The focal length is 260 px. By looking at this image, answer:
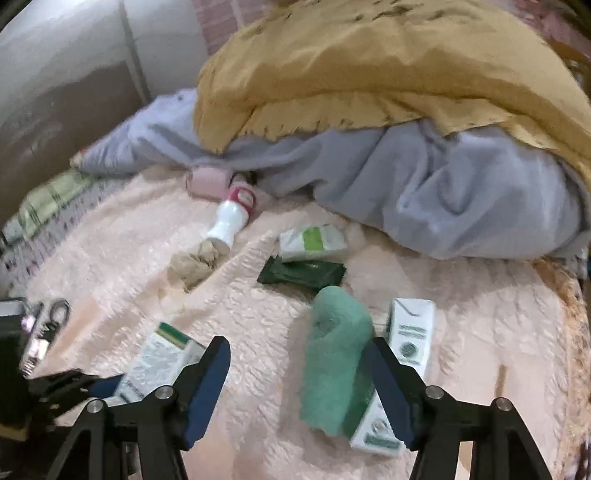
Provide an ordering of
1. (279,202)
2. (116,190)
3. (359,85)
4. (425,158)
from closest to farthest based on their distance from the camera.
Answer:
(425,158), (359,85), (279,202), (116,190)

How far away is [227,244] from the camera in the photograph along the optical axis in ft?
1.056

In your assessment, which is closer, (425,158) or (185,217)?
(425,158)

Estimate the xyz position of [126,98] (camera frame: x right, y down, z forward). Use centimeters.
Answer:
(-121.1, -109.4, 135.3)

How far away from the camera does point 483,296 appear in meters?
0.200

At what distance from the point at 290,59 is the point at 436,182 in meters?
0.226

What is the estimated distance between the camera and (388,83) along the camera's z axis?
0.228 m

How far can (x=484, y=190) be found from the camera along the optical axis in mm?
165

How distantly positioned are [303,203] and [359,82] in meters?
0.186

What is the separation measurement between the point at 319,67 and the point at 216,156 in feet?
0.830

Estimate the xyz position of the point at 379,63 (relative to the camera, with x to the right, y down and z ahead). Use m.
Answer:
(0.087, -0.190, 0.213)

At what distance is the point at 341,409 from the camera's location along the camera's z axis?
14.5 cm

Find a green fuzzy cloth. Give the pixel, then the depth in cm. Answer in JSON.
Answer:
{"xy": [333, 355], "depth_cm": 17.2}

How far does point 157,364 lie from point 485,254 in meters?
0.312

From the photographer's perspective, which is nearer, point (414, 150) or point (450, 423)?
point (450, 423)

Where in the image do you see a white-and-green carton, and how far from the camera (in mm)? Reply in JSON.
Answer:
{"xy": [409, 334], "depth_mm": 160}

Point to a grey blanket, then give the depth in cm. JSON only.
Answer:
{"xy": [436, 189], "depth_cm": 19.9}

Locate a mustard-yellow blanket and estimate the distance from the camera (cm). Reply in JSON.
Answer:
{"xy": [375, 66], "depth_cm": 21.8}

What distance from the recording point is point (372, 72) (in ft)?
0.745

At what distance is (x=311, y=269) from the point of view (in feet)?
0.908

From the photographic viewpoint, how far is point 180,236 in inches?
15.21
